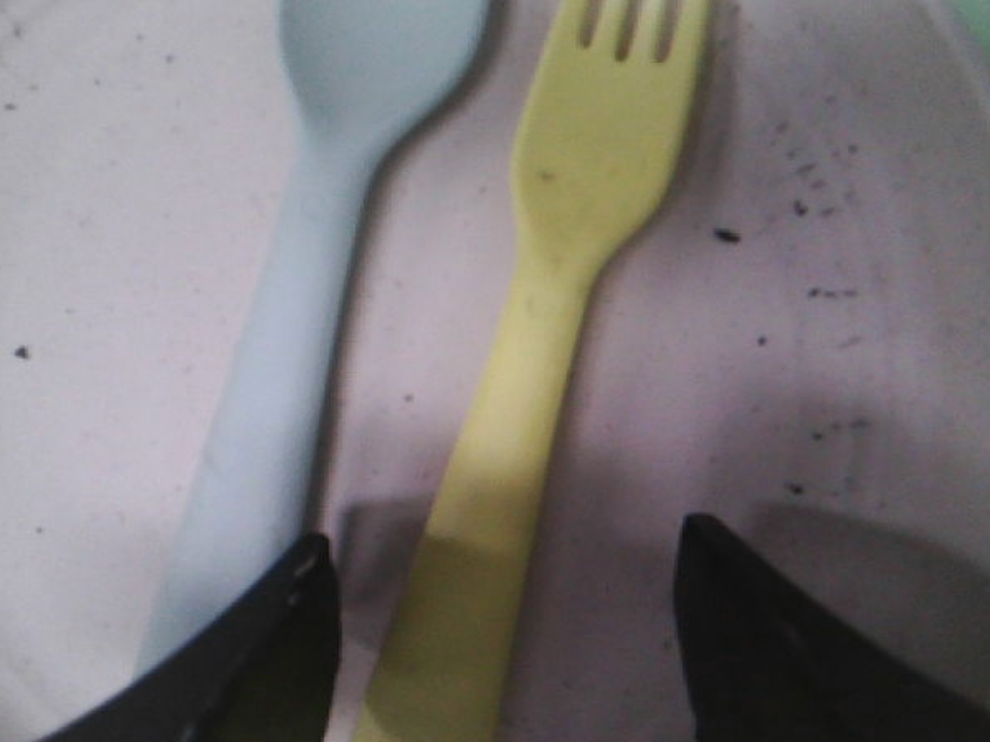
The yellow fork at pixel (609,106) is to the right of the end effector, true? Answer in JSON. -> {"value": true}
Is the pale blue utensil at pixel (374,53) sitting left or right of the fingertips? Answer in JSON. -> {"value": "left"}
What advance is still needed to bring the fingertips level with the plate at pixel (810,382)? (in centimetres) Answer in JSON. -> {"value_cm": 2.1}
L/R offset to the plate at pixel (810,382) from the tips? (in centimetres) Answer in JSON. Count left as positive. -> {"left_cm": -4.6}
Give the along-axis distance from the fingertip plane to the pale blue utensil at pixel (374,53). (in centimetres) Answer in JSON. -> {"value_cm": 4.1}
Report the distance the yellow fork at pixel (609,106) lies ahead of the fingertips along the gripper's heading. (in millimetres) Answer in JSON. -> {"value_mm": 32}
